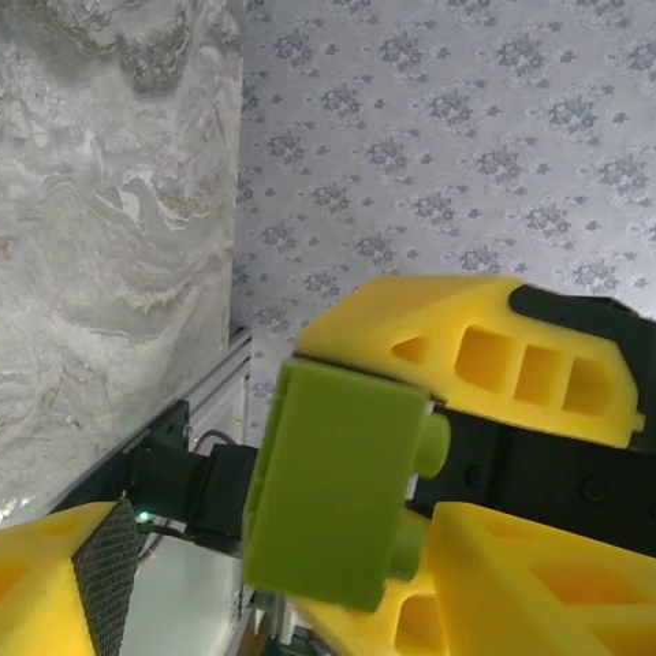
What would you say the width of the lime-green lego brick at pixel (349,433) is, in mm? 21 millimeters
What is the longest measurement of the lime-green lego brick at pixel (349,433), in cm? 3.2 centimeters
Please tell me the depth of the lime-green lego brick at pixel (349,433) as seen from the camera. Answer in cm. 7.3 centimeters
